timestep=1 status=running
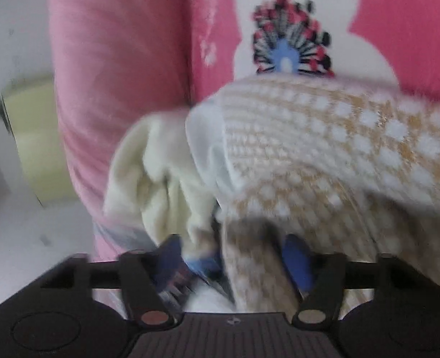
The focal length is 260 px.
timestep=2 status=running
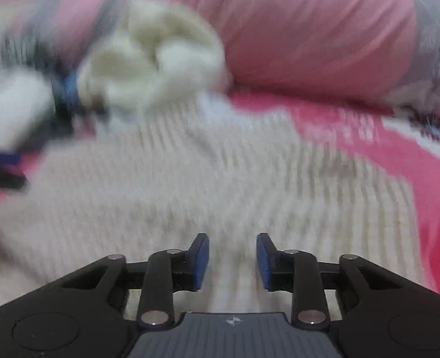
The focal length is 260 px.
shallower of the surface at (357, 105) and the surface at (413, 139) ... the surface at (413, 139)
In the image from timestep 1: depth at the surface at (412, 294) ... 6 cm
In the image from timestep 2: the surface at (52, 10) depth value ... 46 cm
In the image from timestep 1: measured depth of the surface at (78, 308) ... 6 cm
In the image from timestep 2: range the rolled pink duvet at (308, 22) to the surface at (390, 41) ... 14 cm
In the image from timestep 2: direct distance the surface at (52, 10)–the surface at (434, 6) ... 80 cm
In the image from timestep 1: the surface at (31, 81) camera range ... 161 cm
